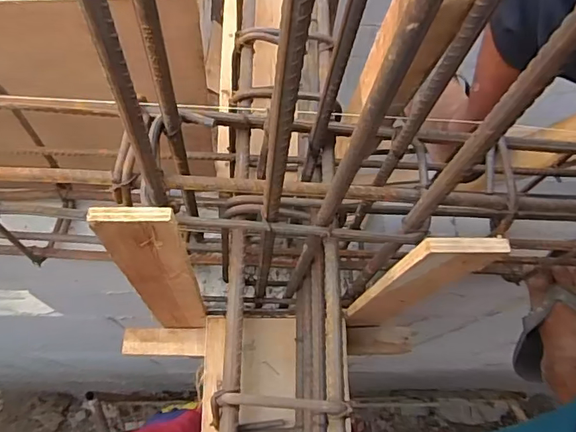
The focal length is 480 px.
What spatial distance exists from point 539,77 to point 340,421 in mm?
282

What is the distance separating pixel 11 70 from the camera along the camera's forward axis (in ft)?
1.628

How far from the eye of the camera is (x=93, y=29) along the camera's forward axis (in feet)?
0.718

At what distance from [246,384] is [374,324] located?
0.704 ft

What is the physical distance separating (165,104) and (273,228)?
0.135m

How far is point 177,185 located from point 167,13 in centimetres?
17.8

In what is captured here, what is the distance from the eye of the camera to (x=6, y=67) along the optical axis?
19.39 inches

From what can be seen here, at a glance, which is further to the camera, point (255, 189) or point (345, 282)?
point (345, 282)

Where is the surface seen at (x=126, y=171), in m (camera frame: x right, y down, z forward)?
(-0.141, -0.039, 0.415)

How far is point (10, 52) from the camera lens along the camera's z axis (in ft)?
1.572

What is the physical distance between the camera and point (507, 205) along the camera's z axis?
1.461 feet

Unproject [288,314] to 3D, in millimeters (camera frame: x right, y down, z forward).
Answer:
(1, 131, 641)

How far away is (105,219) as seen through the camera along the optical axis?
350mm

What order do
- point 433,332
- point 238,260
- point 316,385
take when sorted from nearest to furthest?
point 238,260
point 316,385
point 433,332

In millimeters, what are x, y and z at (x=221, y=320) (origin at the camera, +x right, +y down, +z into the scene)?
(-88, 137, 629)

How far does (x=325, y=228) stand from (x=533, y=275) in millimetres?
361

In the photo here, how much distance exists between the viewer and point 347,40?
325 millimetres

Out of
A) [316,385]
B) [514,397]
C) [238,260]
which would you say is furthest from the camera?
[514,397]

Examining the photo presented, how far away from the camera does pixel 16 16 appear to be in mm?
447

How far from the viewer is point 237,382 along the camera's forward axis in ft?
1.236

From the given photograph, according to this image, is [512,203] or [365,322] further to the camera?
[365,322]

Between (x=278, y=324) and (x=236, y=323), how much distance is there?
24.3 centimetres

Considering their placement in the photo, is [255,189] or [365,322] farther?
[365,322]
